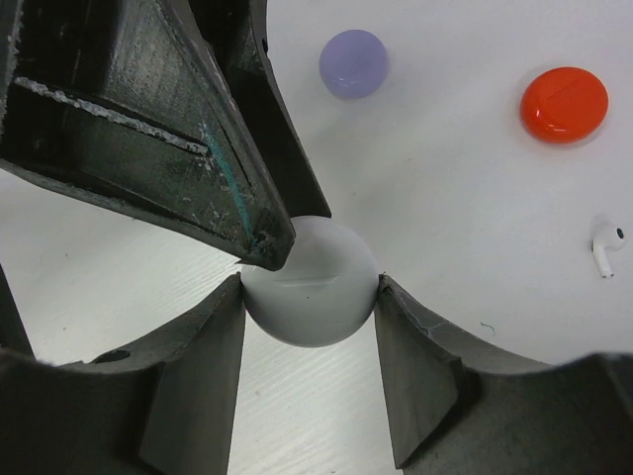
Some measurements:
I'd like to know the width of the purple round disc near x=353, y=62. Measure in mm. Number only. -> 49
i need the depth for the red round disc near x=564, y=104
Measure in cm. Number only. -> 23.7
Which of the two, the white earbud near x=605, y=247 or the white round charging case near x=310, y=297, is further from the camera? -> white earbud
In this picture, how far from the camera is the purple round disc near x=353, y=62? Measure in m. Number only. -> 0.274
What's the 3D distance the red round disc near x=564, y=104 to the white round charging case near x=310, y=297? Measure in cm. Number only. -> 21.7
